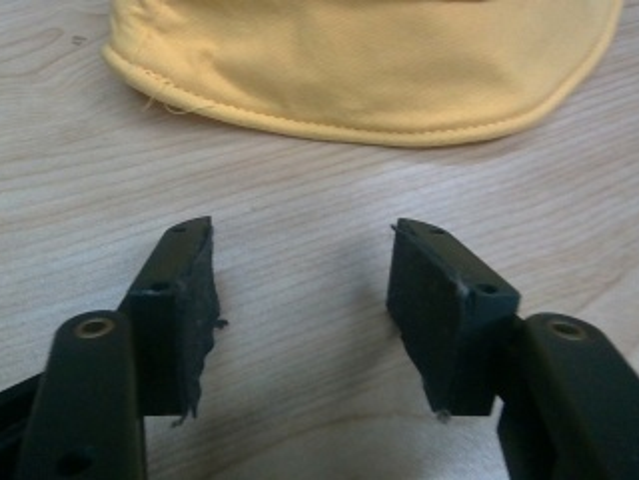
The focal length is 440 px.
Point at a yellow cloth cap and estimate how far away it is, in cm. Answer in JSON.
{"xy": [406, 73], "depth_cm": 11.6}
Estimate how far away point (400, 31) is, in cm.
10.9
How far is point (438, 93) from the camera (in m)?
0.120
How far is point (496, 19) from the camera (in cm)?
11.3
